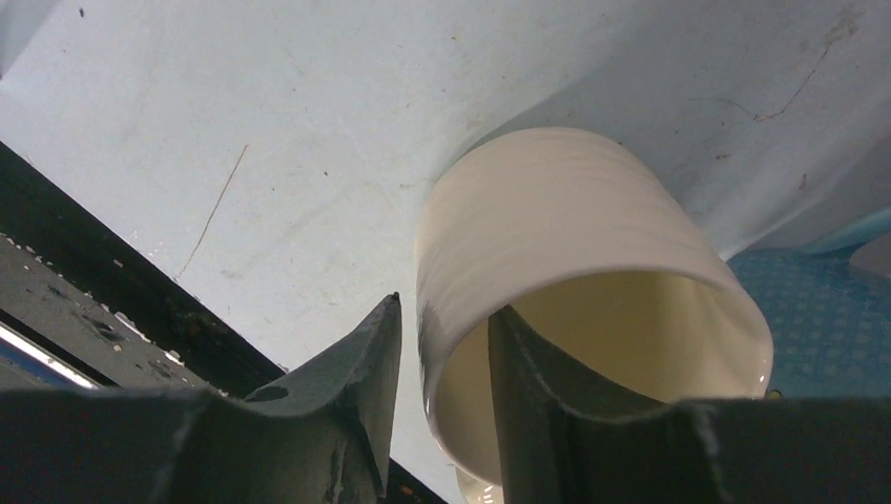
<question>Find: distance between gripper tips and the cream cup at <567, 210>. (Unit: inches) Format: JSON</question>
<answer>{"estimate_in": 2.1}</answer>
